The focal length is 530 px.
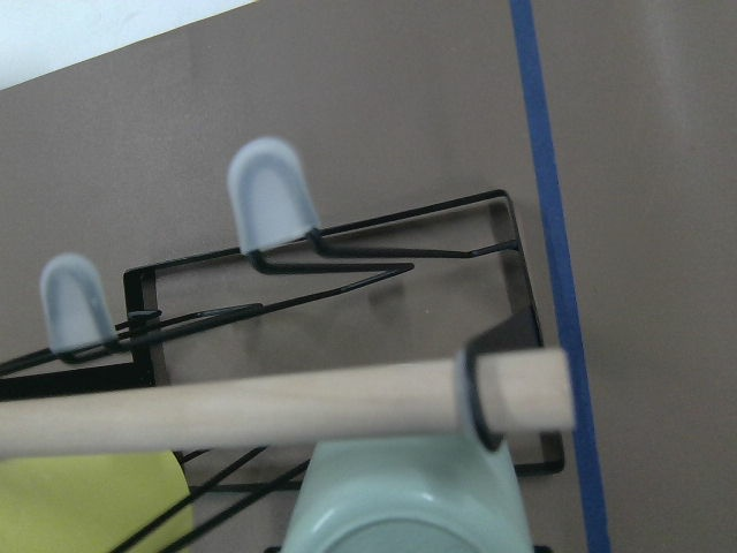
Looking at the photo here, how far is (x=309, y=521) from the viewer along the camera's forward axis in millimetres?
155

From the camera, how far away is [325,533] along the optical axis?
15.1 cm

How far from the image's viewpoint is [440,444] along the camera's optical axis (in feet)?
0.510

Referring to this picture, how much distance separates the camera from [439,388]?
0.150 m

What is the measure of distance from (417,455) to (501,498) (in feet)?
0.093

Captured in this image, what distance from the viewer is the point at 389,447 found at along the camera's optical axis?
0.158m

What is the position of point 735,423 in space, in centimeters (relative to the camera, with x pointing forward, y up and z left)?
(35.3, -9.6, -24.3)

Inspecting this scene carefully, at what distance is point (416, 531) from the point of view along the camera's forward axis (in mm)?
142

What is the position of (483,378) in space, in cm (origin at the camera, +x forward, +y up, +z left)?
(15.2, -2.8, -3.3)

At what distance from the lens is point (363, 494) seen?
149 mm

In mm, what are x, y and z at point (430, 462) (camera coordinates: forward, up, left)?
(152, -52, -17)

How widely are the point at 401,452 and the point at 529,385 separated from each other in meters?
0.042

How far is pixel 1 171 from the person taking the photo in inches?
19.83

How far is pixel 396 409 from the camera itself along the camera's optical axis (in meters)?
0.150
